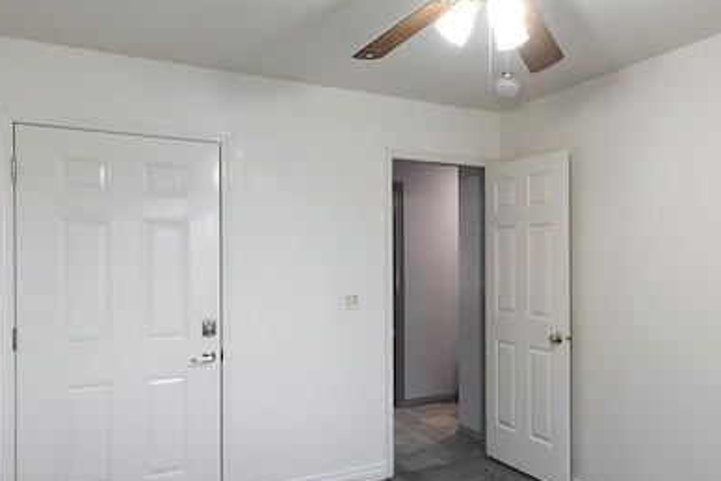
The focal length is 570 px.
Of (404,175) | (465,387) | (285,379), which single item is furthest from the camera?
(404,175)

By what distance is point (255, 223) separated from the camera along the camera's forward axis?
126 inches

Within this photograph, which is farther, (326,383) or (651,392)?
(326,383)

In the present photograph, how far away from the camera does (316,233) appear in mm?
3329

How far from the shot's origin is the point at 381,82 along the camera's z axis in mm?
3264

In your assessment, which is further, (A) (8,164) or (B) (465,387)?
(B) (465,387)

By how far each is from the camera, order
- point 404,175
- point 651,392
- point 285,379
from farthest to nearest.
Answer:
point 404,175 > point 285,379 > point 651,392

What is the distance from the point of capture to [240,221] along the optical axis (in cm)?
316

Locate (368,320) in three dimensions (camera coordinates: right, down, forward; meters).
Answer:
(0.06, 0.49, 3.44)

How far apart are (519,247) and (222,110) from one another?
1.89 metres

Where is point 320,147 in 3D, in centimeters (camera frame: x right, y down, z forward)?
(-22, -53, 335)

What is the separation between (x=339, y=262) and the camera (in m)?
3.39

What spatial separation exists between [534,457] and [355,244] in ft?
5.50

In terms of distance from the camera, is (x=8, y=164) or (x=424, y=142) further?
(x=424, y=142)

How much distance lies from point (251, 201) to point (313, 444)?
1417mm

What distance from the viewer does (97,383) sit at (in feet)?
9.45

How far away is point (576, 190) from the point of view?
3180mm

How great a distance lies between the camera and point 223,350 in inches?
122

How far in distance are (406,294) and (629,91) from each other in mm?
2809

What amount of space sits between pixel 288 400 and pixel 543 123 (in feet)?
7.35

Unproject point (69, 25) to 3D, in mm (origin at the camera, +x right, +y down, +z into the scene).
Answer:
(-1216, -908, 2616)

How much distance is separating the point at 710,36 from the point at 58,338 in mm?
3277

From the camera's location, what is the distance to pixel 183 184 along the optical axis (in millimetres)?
3063
